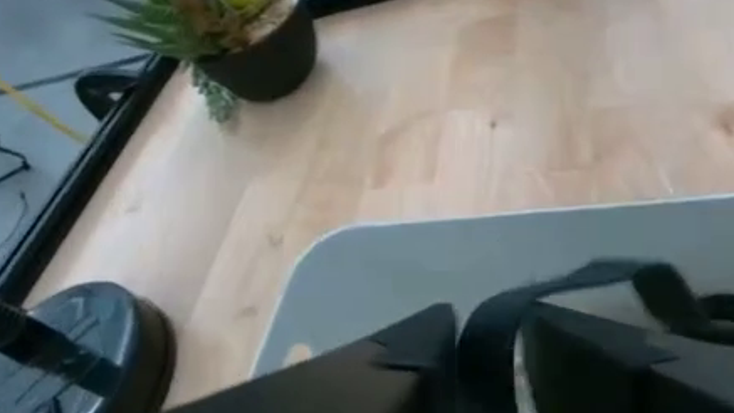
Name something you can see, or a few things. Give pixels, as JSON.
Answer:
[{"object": "dark rubber band", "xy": [597, 276]}]

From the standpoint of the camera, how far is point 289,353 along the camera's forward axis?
0.199 metres

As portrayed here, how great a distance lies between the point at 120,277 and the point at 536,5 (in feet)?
1.158

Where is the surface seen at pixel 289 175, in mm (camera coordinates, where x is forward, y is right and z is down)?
(385, -52, -21)

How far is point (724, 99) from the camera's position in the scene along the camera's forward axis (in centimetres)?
27.2

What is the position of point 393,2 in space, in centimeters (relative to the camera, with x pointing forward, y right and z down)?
(48.8, 2.5, -18.0)

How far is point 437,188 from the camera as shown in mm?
318

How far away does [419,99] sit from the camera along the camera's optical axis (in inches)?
15.02

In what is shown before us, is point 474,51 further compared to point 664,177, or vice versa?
point 474,51

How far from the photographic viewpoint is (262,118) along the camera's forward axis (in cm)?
44.7

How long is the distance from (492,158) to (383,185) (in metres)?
0.069

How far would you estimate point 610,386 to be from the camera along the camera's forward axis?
2.42 inches

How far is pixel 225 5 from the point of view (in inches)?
16.32

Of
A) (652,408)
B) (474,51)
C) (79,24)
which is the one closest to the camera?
(652,408)

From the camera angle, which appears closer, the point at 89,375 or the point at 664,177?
the point at 664,177

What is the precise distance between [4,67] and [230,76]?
3.957 meters

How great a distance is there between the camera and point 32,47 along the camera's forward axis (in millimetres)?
3711
